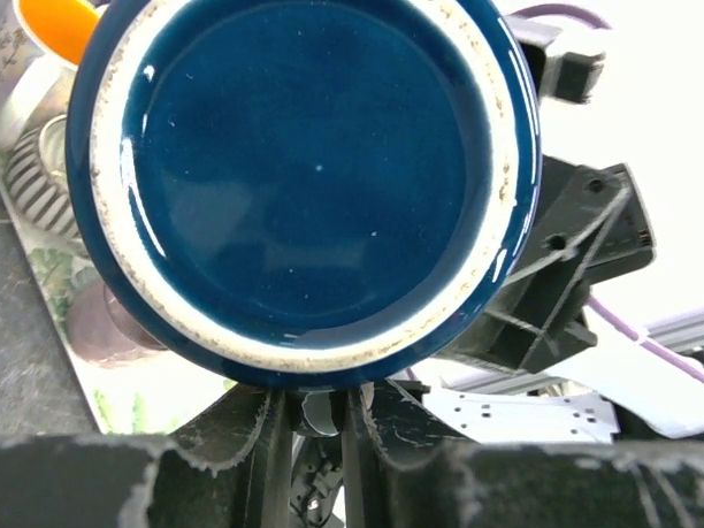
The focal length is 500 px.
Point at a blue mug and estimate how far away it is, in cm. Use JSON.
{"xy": [303, 152], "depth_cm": 8.8}
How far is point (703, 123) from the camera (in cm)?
57.8
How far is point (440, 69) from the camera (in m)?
0.084
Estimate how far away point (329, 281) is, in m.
0.092
